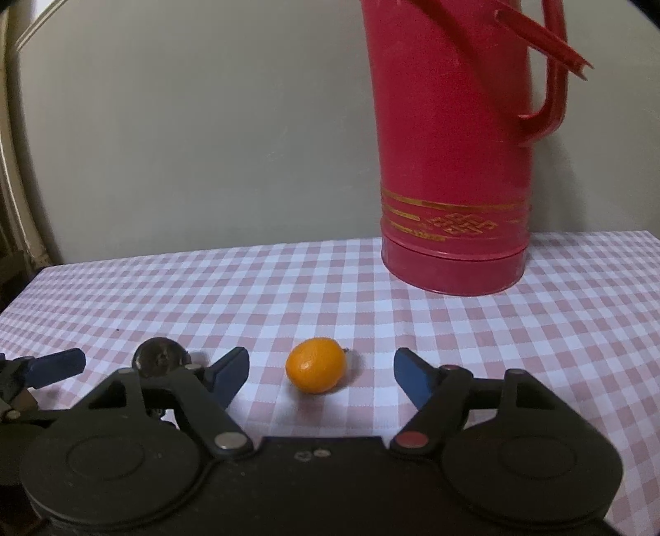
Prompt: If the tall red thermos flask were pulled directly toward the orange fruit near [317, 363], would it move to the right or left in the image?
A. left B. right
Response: A

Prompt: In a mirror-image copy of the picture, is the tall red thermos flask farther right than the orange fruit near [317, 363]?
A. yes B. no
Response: B

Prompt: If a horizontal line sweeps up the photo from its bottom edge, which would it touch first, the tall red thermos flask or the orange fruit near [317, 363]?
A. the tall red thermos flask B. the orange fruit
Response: B

